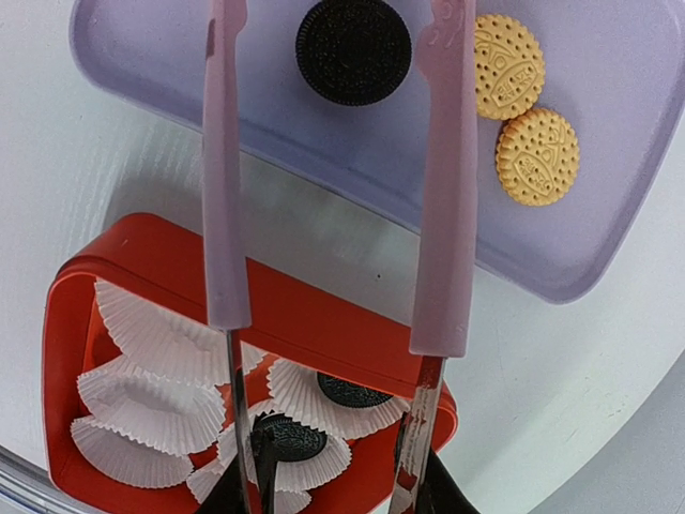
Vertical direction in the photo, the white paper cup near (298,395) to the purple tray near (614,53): up.
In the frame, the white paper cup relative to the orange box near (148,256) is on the right.
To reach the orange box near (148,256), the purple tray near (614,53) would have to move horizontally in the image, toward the left.
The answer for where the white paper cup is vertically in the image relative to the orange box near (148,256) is down.
